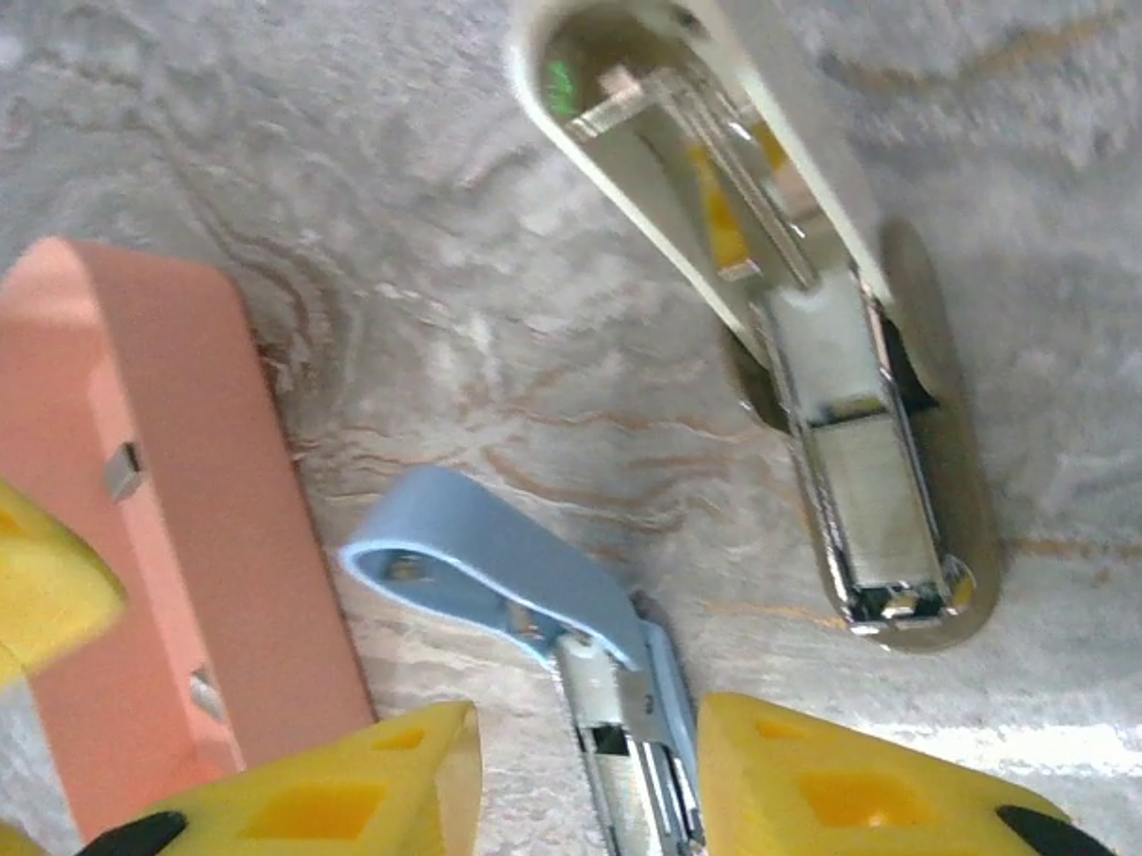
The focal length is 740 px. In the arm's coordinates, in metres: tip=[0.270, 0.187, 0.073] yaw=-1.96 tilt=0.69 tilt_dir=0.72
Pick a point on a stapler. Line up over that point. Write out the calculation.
Stapler: at (685, 104)
Going straight down, the gripper lands at: (769, 599)
Gap right in the image ≈ 0.013 m, ignoring height (the point only appears left of the landing spot because of the viewpoint)
Gap up in the image ≈ 0.073 m
Image right, in the arm's axes = (cos(yaw), sin(yaw)) = (cos(-1.96), sin(-1.96)) = (-0.379, -0.925)
Image up, in the arm's axes = (-sin(yaw), cos(yaw)) = (0.925, -0.379)
Move = gap right × image right + gap up × image up = 0.013 × (-0.379, -0.925) + 0.073 × (0.925, -0.379) = (0.063, -0.040) m
Target = tip + move = (0.270, 0.187) + (0.063, -0.040) = (0.333, 0.147) m
Distance to move = √(0.063² + (-0.040)²) = 0.075 m
Lined up to begin with (within 0.02 m)? 0.075 ≥ 0.02, so no
